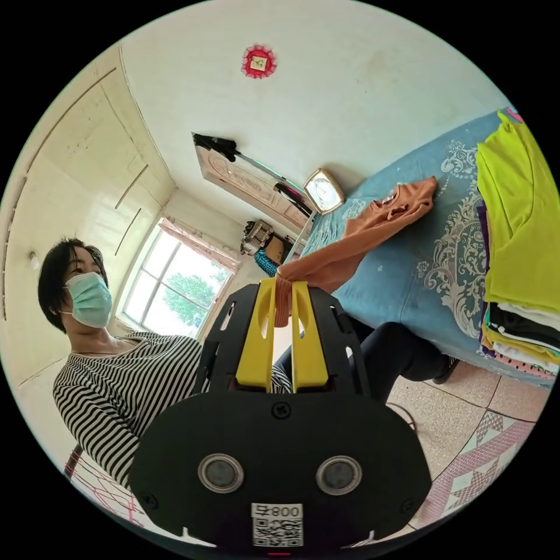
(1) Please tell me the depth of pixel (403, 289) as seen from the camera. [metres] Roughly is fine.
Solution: 0.5
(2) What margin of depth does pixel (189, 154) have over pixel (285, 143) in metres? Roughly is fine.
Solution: 0.7
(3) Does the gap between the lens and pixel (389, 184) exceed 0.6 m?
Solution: yes
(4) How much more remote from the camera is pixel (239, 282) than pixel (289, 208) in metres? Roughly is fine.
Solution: 1.6
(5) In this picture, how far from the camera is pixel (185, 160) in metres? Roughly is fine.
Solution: 2.1
